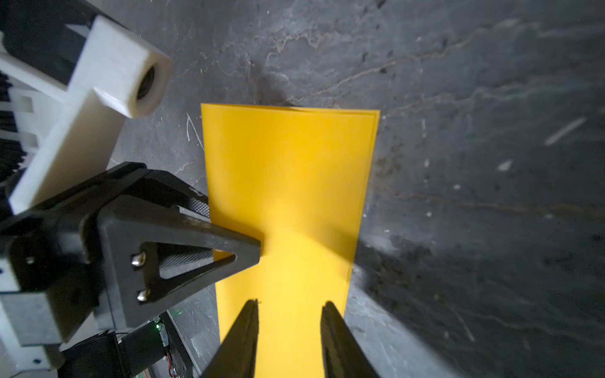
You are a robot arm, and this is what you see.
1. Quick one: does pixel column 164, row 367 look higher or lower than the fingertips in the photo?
lower
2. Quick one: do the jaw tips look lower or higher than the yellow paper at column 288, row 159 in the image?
lower
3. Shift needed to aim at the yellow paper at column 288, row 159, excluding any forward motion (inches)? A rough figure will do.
0 to the right; 2 up
